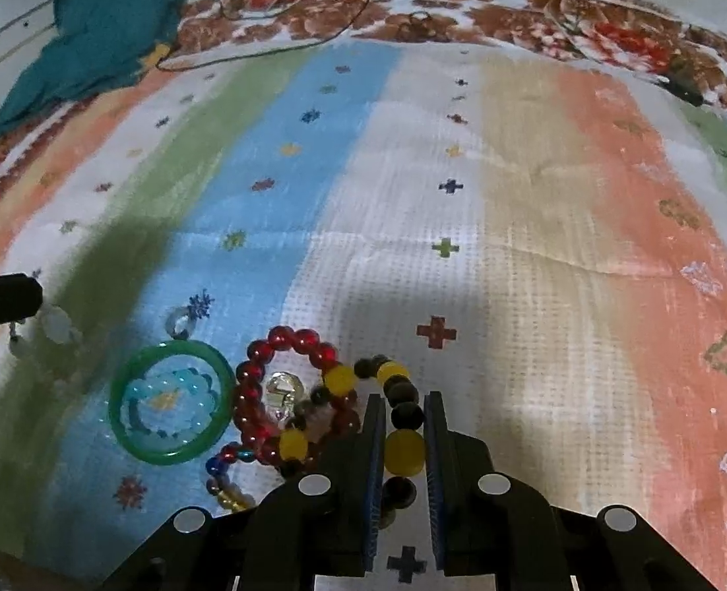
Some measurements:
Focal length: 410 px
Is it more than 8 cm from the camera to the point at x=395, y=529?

yes

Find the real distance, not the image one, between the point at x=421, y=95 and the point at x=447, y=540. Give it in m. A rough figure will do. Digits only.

0.41

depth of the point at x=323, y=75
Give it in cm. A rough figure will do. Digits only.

44

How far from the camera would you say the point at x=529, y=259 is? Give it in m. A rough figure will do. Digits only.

0.23

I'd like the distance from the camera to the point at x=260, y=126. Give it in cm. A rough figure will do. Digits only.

37

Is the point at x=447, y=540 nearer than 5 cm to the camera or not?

no

